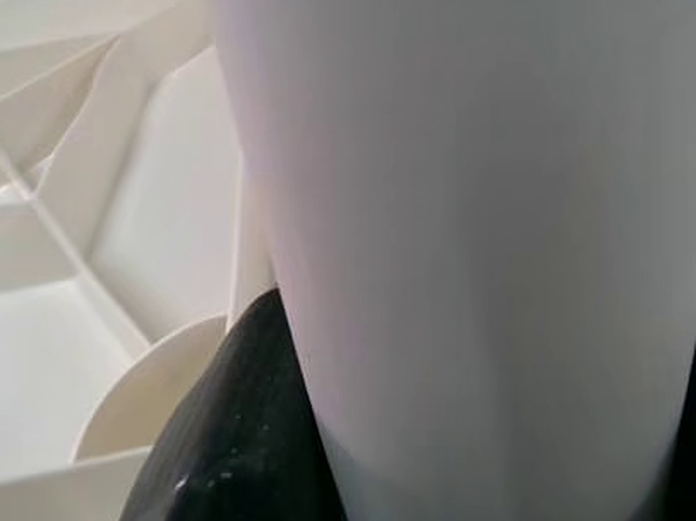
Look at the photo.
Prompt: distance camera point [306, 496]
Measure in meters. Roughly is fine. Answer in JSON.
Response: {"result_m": 0.06}

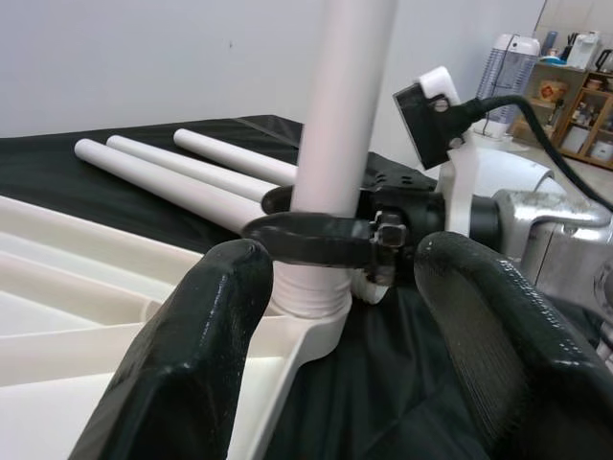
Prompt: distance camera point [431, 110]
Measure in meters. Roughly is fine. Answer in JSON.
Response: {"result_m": 0.20}

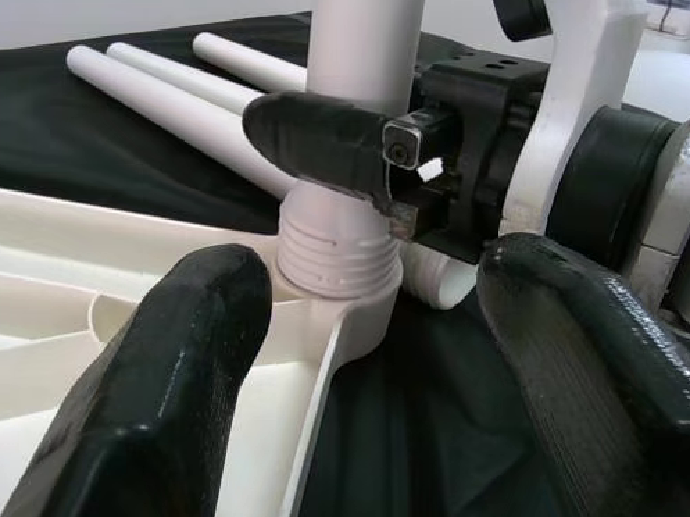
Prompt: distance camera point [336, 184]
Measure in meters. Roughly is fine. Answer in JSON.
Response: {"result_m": 0.19}

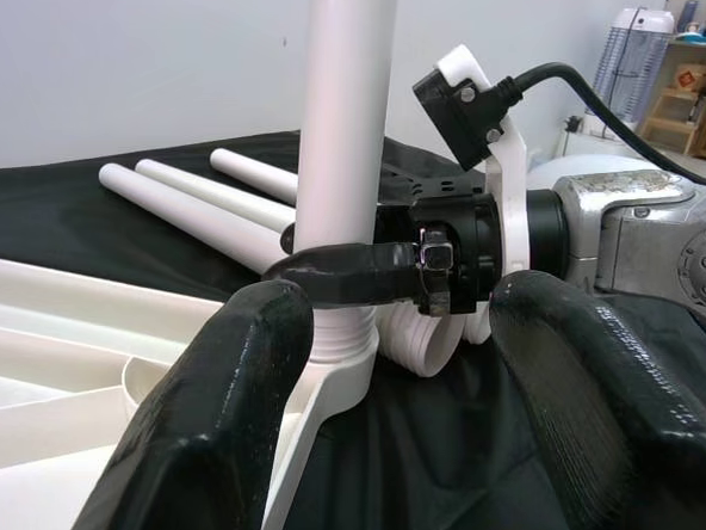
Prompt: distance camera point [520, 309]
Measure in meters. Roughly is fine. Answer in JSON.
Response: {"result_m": 0.09}

